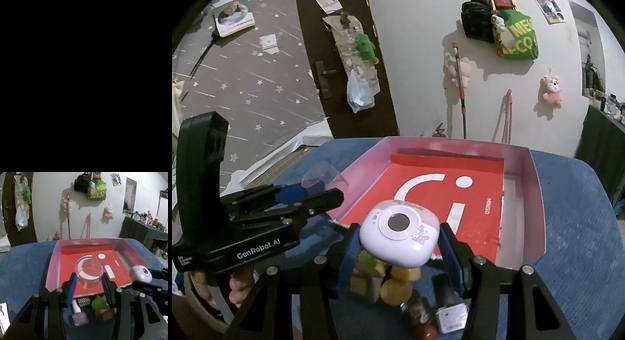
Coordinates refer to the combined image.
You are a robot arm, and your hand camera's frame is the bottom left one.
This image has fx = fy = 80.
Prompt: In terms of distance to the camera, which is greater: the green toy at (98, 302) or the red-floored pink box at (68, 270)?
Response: The red-floored pink box is further.

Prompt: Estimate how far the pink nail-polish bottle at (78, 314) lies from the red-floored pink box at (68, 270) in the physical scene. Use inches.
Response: Around 6.5 in, point to point.

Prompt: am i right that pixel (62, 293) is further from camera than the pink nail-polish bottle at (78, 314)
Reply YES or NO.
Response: NO

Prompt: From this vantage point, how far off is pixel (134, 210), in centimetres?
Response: 128.9 cm or so.

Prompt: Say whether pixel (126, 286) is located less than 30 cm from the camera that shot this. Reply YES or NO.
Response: YES

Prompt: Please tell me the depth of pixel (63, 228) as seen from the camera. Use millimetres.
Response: Roughly 1405 mm from the viewpoint.

